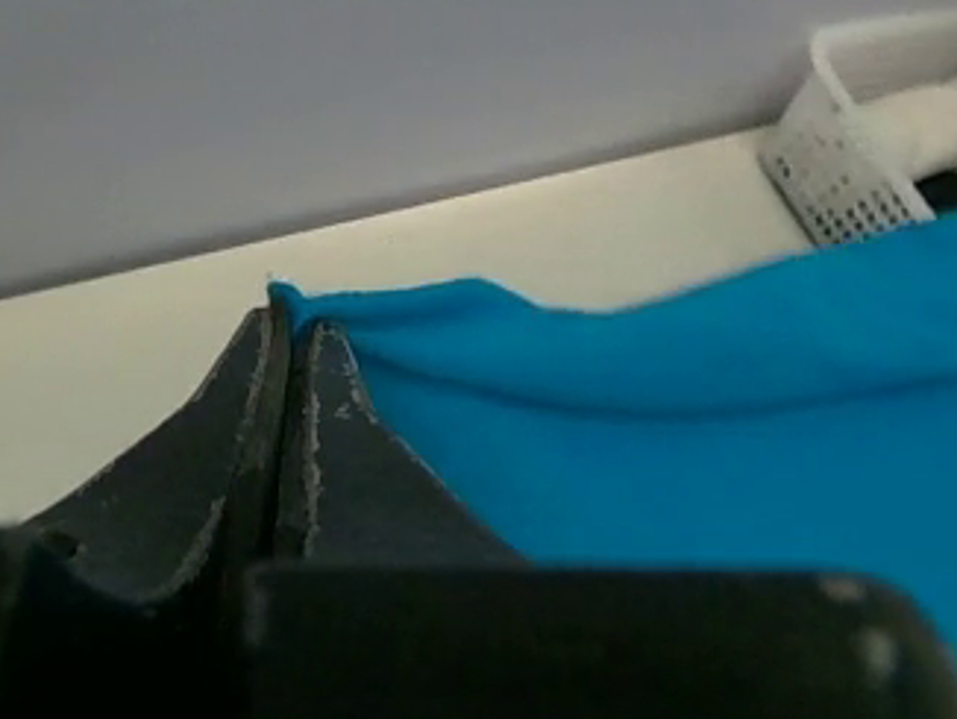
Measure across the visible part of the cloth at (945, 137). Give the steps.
Actual span ≈ 6.9 cm
Opposite edges: (932, 86), (954, 168)
Span in pixels = √((954 - 932)² + (168 - 86)²) = 85 px
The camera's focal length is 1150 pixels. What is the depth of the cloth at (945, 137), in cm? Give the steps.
Depth = focal length × actual span / span in pixels = 1150 × 6.9 / 85 = 93.4 cm
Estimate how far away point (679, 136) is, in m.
0.820
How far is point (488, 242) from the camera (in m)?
0.695
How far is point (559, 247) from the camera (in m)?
0.720
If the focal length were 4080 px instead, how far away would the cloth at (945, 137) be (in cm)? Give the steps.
Depth = focal length × actual span / span in pixels = 4080 × 6.9 / 85 = 331.2 cm
